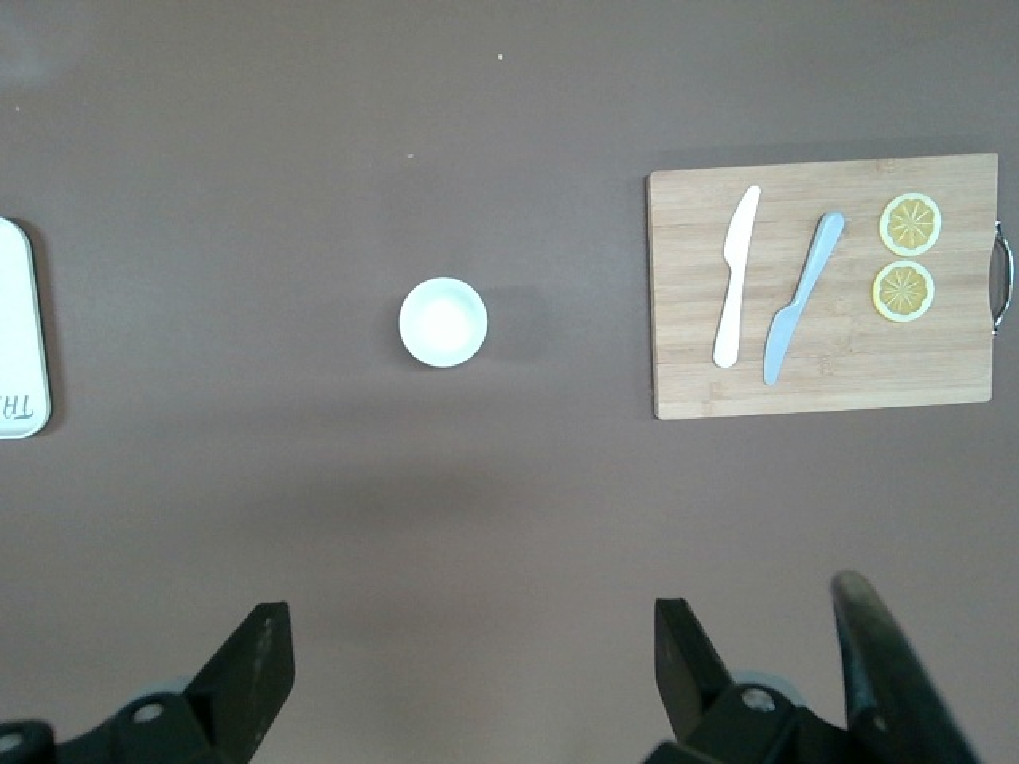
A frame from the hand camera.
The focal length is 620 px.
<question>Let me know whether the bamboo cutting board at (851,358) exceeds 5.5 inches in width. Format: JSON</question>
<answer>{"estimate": true}</answer>
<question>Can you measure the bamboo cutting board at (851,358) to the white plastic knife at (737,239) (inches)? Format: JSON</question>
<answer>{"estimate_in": 6.4}</answer>
